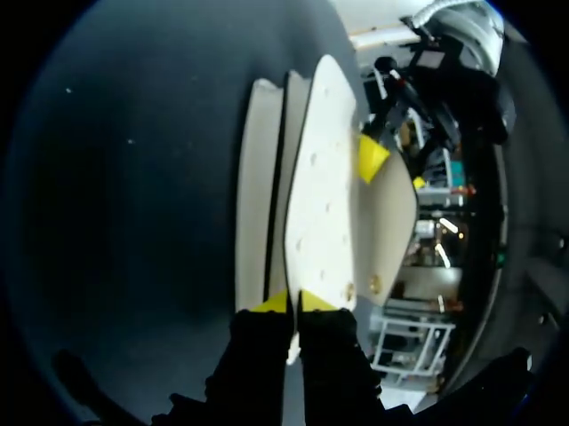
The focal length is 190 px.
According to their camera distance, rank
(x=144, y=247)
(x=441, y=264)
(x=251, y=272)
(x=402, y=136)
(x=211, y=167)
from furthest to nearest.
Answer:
1. (x=441, y=264)
2. (x=402, y=136)
3. (x=251, y=272)
4. (x=211, y=167)
5. (x=144, y=247)

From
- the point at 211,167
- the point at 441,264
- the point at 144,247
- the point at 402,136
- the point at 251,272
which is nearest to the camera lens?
the point at 144,247

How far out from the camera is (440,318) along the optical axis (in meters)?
2.041

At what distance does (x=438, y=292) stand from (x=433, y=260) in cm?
82.2

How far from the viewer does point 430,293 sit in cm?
343.3

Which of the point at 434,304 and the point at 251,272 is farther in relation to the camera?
the point at 434,304

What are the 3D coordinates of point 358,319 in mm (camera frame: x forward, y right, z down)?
(363, 146, 220)

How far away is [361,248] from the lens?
0.560 ft

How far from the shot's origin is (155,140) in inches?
2.75

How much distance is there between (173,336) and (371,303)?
50.9 cm

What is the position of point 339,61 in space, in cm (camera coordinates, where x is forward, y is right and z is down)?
(29.4, 10.0, -34.7)

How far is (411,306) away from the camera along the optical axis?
2447 mm

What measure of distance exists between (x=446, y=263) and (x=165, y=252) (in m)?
5.024

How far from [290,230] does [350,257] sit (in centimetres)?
9.0

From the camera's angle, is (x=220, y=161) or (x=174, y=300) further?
(x=220, y=161)

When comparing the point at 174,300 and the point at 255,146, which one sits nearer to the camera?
the point at 174,300

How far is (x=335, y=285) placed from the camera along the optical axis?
0.141 m

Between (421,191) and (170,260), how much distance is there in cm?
278.6

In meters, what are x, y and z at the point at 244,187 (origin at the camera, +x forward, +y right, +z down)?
(0.118, -0.031, -0.021)

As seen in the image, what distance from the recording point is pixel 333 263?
13.7 cm

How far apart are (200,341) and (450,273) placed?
5030 mm

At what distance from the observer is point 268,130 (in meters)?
0.124

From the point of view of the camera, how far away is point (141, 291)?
6.5 centimetres
